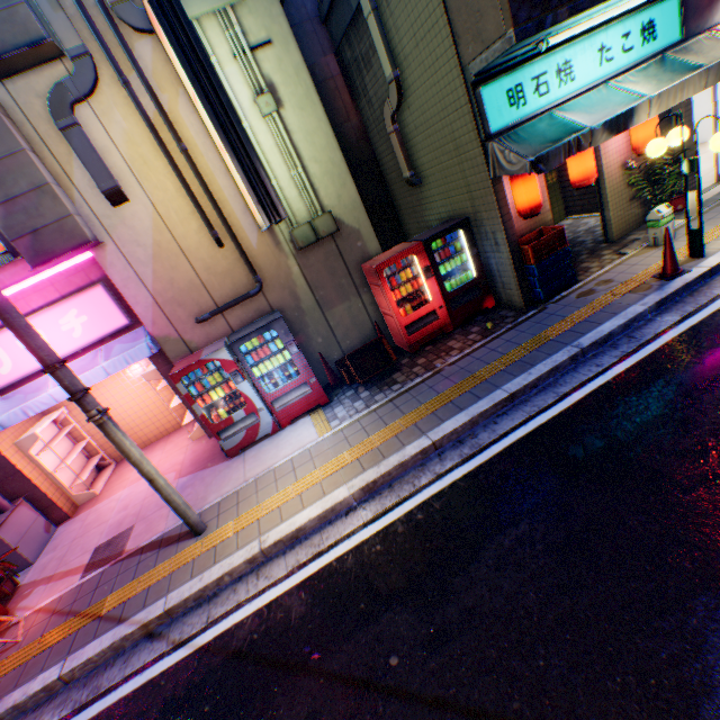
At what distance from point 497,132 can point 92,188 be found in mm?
6964

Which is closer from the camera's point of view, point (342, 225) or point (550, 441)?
point (550, 441)

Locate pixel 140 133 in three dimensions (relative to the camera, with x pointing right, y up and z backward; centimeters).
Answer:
(-376, 388, -616)

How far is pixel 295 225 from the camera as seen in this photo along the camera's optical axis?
7.21 metres

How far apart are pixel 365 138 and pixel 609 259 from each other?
671 cm

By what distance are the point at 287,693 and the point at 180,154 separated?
7848 mm

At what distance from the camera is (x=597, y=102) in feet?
20.8

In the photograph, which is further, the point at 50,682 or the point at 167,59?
the point at 167,59

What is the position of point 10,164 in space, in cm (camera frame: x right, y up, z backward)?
(-527, 294, -543)

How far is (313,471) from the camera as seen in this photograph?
5750 millimetres

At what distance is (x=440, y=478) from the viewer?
4812 millimetres

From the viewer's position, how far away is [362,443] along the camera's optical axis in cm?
585

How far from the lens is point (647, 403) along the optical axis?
14.6 feet

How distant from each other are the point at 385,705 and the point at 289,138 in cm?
822

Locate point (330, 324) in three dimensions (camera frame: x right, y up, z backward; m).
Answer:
(-0.67, 0.80, -8.09)

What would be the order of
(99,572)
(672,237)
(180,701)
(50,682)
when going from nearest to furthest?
(180,701) → (50,682) → (99,572) → (672,237)

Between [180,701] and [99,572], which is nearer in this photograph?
[180,701]

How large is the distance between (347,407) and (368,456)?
1741mm

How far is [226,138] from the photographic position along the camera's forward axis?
5188mm

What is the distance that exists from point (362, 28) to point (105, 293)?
752 cm

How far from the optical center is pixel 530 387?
5469mm

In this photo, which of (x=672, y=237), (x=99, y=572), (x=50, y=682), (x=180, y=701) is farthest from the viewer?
(x=672, y=237)

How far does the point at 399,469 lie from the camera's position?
5141 mm
